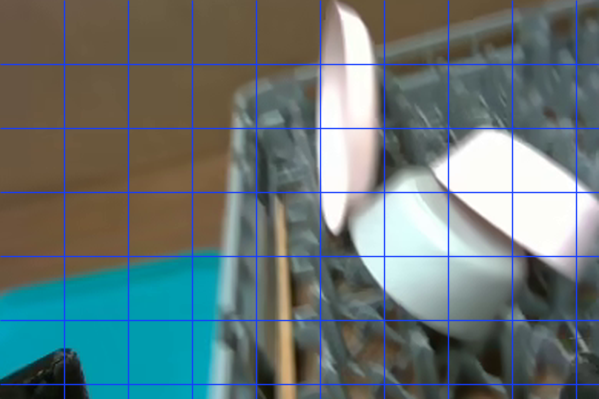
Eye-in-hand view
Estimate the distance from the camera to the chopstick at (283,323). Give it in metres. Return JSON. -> {"estimate_m": 0.392}
